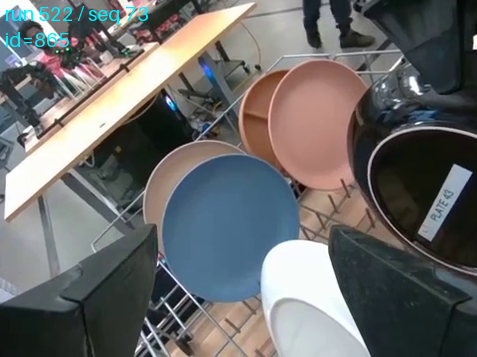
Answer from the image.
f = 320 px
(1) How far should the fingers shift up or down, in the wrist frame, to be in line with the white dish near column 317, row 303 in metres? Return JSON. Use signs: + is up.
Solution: {"up_m": -0.106}
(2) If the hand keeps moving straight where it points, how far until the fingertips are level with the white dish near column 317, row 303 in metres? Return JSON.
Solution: {"estimate_m": 0.090}
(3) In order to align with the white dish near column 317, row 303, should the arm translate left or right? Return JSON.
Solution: {"estimate": "right"}
